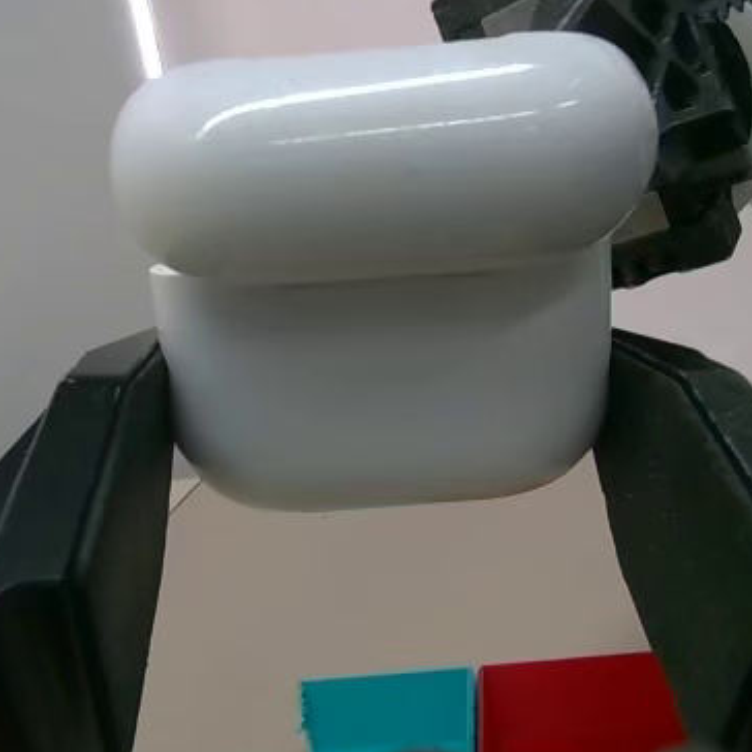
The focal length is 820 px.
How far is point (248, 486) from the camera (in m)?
0.09
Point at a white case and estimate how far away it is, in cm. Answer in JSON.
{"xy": [385, 279], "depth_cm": 8.1}
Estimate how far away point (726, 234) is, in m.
0.13
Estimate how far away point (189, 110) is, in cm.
7.0
